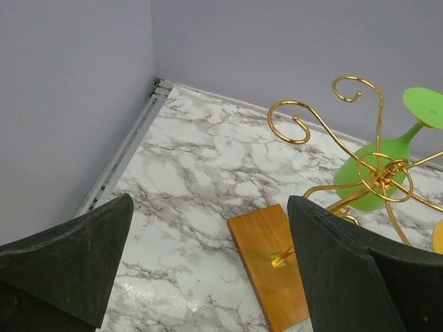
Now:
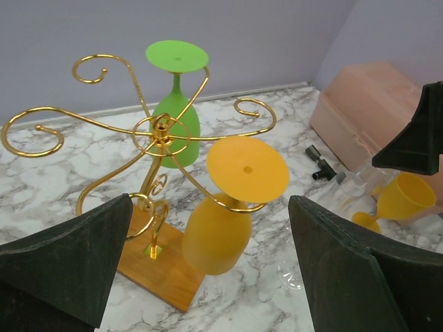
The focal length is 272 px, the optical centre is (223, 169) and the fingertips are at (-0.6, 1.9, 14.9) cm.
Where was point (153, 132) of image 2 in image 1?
[379, 169]
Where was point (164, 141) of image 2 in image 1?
[384, 182]
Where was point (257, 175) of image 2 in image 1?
out of view
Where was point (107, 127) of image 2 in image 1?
[341, 144]
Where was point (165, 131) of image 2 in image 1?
[392, 175]
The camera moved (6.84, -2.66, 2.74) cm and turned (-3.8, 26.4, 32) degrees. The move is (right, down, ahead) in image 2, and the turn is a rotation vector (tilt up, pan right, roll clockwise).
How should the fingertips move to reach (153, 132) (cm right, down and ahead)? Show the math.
In image 1: (379, 169)
Lens distortion: small
Corrected for the turn = (379, 169) rotated by (3.8, -26.4, -32) degrees = (221, 111)
Parallax in x = 221 − 153 = 68 px
Pixels from centre = 221 − 223 = -2 px
Depth = (focal length × move right − pixels from centre × move ahead) ÷ parallax = (272 × 6.84 − (-2) × 2.74) ÷ 68 = (1860.48 − (-5.48)) ÷ 68 = 1865.96 ÷ 68 = 27.4 cm
Right of the camera = (x − centre x) × depth ÷ focal length = (153 − 223) × 27.4 ÷ 272 = -7.1 cm
Down from the camera = (y − centre y) × depth ÷ focal length = (132 − 169) × 27.4 ÷ 272 = -3.7 cm
Offset = (right, down, depth) − fingertips = (-7.1, -3.7, 27.4) − (-0.6, 1.9, 14.9) = (-6.5, -5.6, 12.5) cm
Between the fingers? no
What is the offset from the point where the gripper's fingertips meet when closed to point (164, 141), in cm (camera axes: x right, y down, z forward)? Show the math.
In image 1: (384, 182)
Lens distortion: small
Corrected for the turn = (384, 182) rotated by (3.8, -26.4, -32) degrees = (230, 120)
Parallax in x = 230 − 164 = 66 px
Pixels from centre = 230 − 223 = 7 px
Depth = (focal length × move right − pixels from centre × move ahead) ÷ parallax = (272 × 6.84 − 7 × 2.74) ÷ 66 = (1860.48 − 19.18) ÷ 66 = 1841.3 ÷ 66 = 27.9 cm
Right of the camera = (x − centre x) × depth ÷ focal length = (164 − 223) × 27.9 ÷ 272 = -6.1 cm
Down from the camera = (y − centre y) × depth ÷ focal length = (141 − 169) × 27.9 ÷ 272 = -2.9 cm
Offset = (right, down, depth) − fingertips = (-6.1, -2.9, 27.9) − (-0.6, 1.9, 14.9) = (-5.5, -4.8, 13.0) cm
Between the fingers? no
